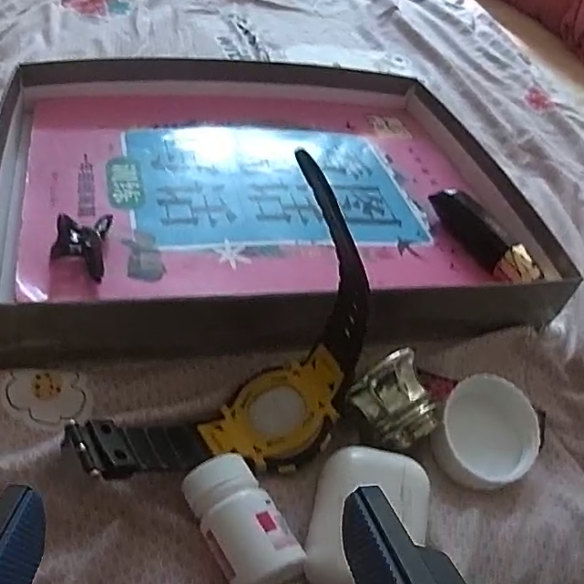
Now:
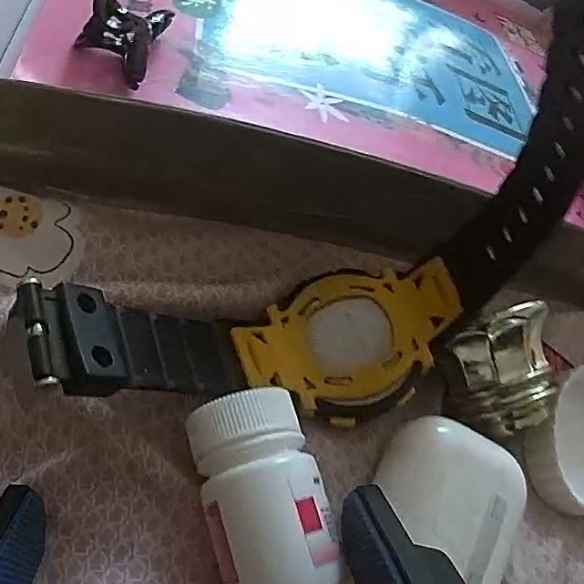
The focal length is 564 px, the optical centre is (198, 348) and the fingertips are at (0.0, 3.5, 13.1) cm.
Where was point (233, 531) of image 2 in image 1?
[224, 545]
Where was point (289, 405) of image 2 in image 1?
[242, 463]
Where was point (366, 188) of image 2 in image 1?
[270, 313]
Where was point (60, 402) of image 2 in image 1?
[102, 490]
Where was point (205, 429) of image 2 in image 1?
[192, 488]
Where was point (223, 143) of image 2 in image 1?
[167, 312]
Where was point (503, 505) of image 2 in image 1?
[410, 494]
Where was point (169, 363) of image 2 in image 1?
[161, 454]
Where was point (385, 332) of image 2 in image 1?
[300, 403]
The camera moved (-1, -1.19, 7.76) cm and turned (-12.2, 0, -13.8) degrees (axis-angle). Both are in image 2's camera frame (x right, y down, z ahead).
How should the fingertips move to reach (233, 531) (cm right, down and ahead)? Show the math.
Match in image 1: (224, 545)
Lens distortion: small
Without the rotation = (224, 545) rotated by (12.2, 0, 13.8) degrees = (191, 419)
Disparity in y = 419 - 531 = -112 px
Pixels from centre = 419 - 348 = 71 px
Depth = (focal length * move down - pixels from centre * move ahead) / disparity = (564 * (-1.19) - 71 * 7.76) / (-112) = (-671.16 - 550.96) / (-112) = -1222.12 / (-112) = 10.9 cm
Right of the camera ~ 0.7 cm
Down from the camera ~ 3.7 cm
Offset = (right, down, depth) - fingertips = (0.7, 3.7, 10.9) - (0.0, 3.5, 13.1) = (0.7, 0.2, -2.2) cm
Would closing now pinch that exact spot? yes
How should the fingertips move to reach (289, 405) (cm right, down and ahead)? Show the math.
Match in image 1: (242, 463)
Lens distortion: small
Without the rotation = (242, 463) rotated by (12.2, 0, 13.8) degrees = (227, 349)
Disparity in x = 227 - 289 = -62 px
Pixels from centre = 227 - 198 = 29 px
Depth = (focal length * move right - pixels from centre * move ahead) / disparity = (564 * (-1) - 29 * 7.76) / (-62) = (-564 - 225.04) / (-62) = -789.04 / (-62) = 12.7 cm
Right of the camera = (x - centre x) * depth / focal length = (289 - 198) * 12.7 / 564 = 2.0 cm
Down from the camera = (y - centre y) * depth / focal length = (405 - 348) * 12.7 / 564 = 1.3 cm
Offset = (right, down, depth) - fingertips = (2.0, 1.3, 12.7) - (0.0, 3.5, 13.1) = (2.0, -2.2, -0.4) cm
Would closing now pinch that exact spot? no
